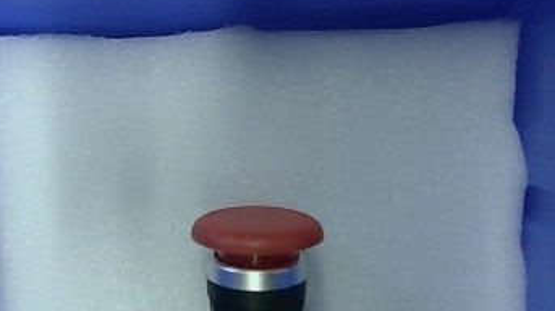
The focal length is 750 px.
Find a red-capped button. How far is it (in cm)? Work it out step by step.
Position in the image: (248, 237)
Endpoints: (193, 238), (322, 238)
Apparent size = 322 - 193 = 129 px
True size ~ 3.7 cm
Distance = focal length * true size / apparent size = 750 * 3.7 / 129 = 21.5 cm
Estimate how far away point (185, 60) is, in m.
0.235
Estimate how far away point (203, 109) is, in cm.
23.6
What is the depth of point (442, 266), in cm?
23.8
